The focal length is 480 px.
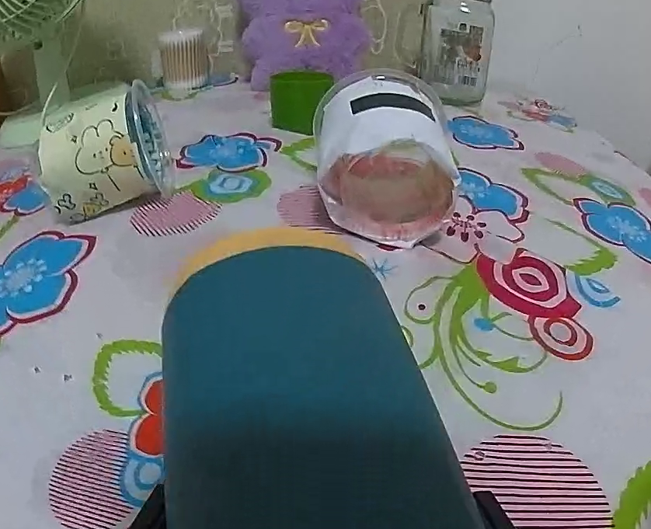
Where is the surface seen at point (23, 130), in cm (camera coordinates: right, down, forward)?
(-31.4, -16.1, 42.3)

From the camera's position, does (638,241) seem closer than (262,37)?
Yes

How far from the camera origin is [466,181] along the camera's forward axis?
1.014 feet

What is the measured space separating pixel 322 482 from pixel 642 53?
820 millimetres

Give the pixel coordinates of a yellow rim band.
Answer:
(270, 240)

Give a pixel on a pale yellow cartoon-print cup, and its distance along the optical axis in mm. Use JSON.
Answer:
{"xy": [102, 156], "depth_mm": 238}

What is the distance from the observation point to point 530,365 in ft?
0.56

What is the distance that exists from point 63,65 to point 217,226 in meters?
0.37

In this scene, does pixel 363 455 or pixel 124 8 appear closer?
pixel 363 455

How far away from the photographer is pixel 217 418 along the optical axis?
0.09 meters

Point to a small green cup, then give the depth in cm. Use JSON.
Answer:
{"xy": [301, 98], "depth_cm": 35.8}

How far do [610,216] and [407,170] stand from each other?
181mm

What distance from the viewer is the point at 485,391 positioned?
0.16 m

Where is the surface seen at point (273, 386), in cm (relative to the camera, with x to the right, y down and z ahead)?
(-1.0, 2.4, 9.2)

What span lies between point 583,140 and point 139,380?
475 mm

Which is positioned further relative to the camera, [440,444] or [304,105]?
[304,105]

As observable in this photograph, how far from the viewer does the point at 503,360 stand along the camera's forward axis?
0.17 metres

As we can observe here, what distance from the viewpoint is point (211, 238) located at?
24.1cm

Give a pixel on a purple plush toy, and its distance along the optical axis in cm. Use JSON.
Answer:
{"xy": [301, 12], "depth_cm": 46.0}

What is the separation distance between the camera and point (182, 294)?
0.12 m

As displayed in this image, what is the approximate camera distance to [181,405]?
9.6 centimetres
